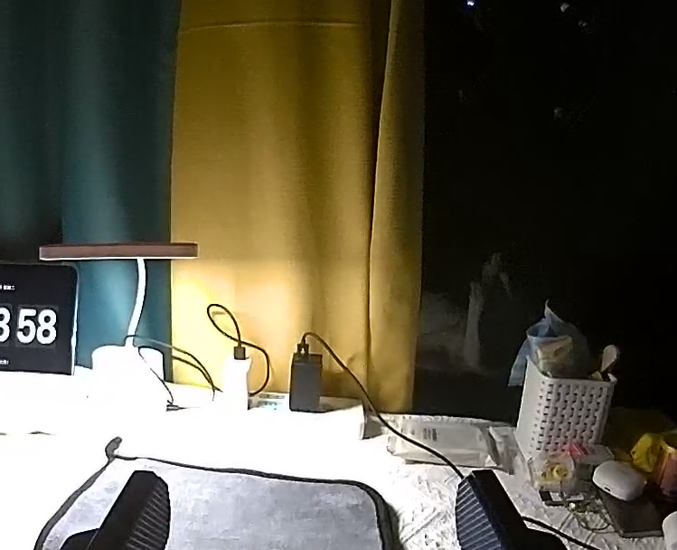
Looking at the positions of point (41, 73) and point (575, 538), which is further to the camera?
point (41, 73)

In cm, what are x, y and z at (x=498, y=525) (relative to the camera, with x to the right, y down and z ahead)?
(2.9, 4.4, 9.1)

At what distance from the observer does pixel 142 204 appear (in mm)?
705

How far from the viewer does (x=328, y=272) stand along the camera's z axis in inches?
27.43

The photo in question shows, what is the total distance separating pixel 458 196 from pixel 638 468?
0.411 m

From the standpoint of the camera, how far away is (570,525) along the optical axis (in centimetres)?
50.0

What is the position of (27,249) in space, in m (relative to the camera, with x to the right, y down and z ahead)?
(-0.452, -0.047, 0.725)

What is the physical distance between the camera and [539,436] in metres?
0.624

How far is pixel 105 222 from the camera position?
0.690 metres

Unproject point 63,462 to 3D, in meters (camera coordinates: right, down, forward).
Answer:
(-0.298, 0.198, 0.527)

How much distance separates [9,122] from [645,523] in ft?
3.133

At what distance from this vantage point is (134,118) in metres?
0.678

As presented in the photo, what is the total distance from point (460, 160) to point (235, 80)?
0.979 ft

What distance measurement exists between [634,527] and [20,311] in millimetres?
801

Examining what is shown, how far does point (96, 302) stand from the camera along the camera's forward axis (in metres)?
0.717

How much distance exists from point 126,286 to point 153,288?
0.036 m

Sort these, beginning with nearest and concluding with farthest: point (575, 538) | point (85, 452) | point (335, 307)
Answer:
point (575, 538), point (85, 452), point (335, 307)

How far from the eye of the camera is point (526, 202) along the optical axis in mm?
708

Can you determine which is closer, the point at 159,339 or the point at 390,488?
the point at 390,488

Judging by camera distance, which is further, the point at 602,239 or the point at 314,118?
the point at 602,239

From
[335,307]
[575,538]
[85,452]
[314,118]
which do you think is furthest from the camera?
[335,307]

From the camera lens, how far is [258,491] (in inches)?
20.77

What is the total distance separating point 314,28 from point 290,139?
13.6 cm
